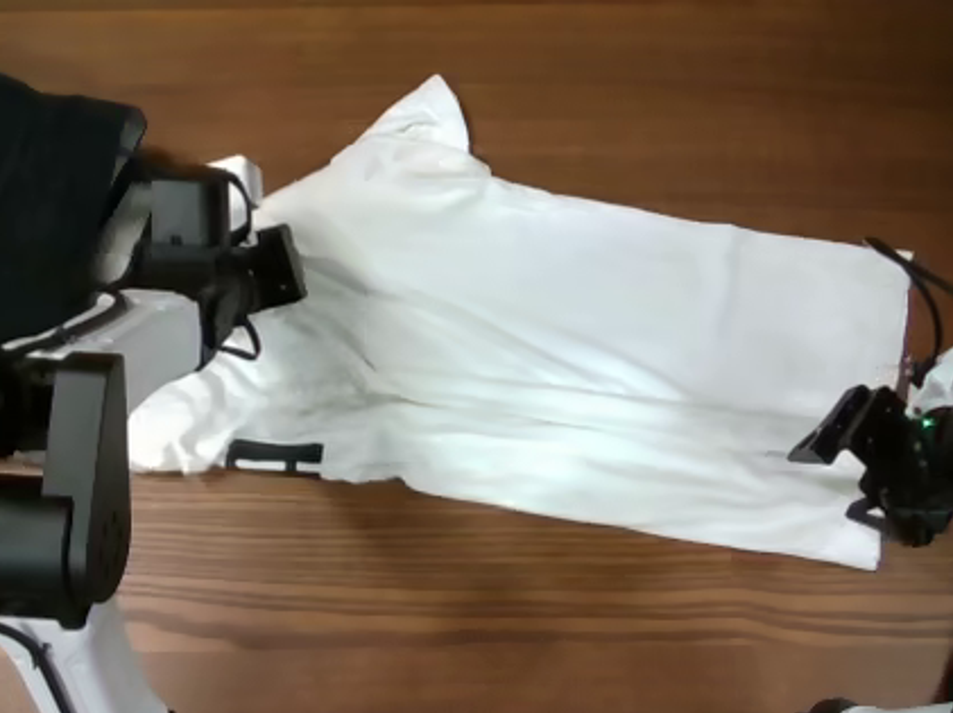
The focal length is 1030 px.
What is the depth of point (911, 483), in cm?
74.5
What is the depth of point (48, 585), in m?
0.502
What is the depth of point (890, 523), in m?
0.803
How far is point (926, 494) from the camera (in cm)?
75.1
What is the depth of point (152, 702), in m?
0.678
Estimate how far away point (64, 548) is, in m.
0.495
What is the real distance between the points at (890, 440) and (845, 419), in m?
0.037
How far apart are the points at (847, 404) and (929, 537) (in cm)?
11.8
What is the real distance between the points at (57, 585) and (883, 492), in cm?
57.6
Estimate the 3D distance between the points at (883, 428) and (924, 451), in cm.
4.6
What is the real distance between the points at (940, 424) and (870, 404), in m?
0.061
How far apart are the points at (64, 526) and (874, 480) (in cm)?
57.0
